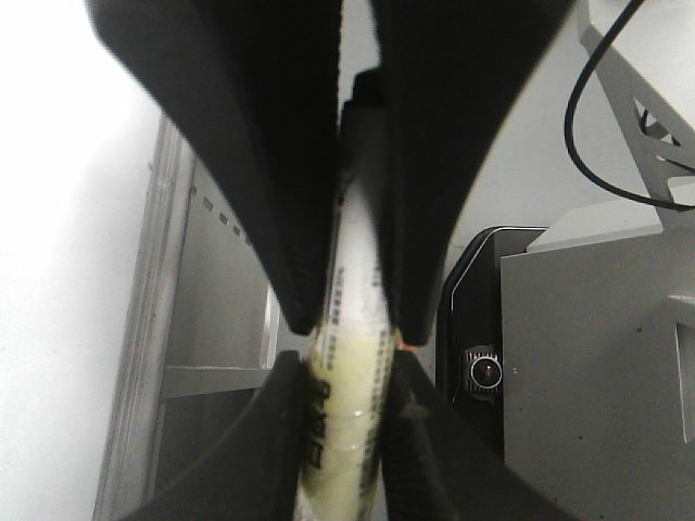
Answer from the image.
* **the surface at column 337, row 243 vs the surface at column 467, row 221 closest:** The surface at column 337, row 243.
* **the surface at column 333, row 429 depth:** 81 millimetres.
* **real distance the surface at column 342, row 458 to the surface at column 298, row 267:** 34 millimetres.
* **d_depth(the surface at column 558, row 241, the surface at column 298, row 267):** 672 millimetres.
* **the surface at column 318, row 482 depth value:** 68 millimetres.
* **the surface at column 342, row 458 depth value:** 94 millimetres.
* **line length the surface at column 318, row 482 to the surface at column 337, row 243:** 47 millimetres.
